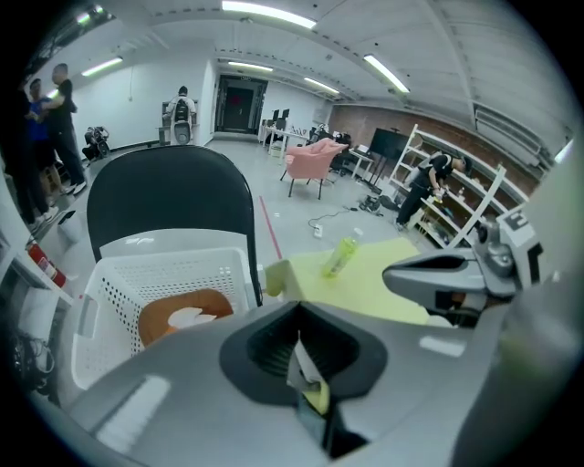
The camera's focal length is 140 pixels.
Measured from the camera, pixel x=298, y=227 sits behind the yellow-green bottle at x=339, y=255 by 0.984 meters.
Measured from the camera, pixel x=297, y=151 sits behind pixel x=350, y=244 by 1.357 meters.
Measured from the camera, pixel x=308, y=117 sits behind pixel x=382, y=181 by 1.054 meters.
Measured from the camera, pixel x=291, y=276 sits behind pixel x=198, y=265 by 0.239 meters.
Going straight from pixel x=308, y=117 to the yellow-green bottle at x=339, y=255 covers 6.179 meters.
